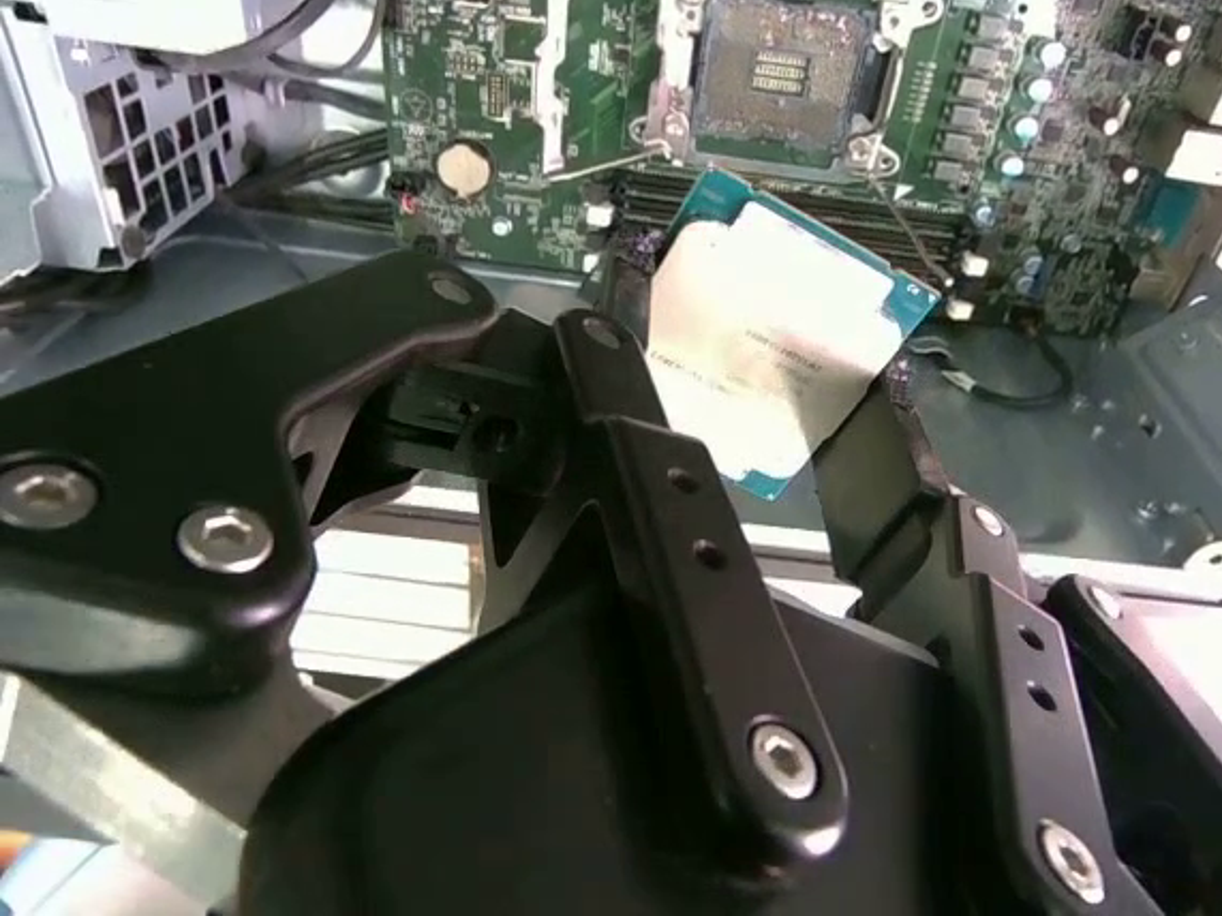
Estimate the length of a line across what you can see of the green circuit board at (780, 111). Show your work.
Physical span: about 28.5 cm
Opposite edges: (392, 111), (1169, 111)
Span in the image = 1169 - 392 = 777 px
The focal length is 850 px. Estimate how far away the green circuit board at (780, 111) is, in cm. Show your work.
Distance = focal length * physical span / span in the image = 850 * 28.5 / 777 = 31.2 cm
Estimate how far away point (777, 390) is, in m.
0.150
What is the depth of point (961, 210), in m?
0.332
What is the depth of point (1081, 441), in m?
0.301
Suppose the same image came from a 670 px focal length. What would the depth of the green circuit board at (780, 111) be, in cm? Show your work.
Distance = focal length * physical span / span in the image = 670 * 28.5 / 777 = 24.6 cm
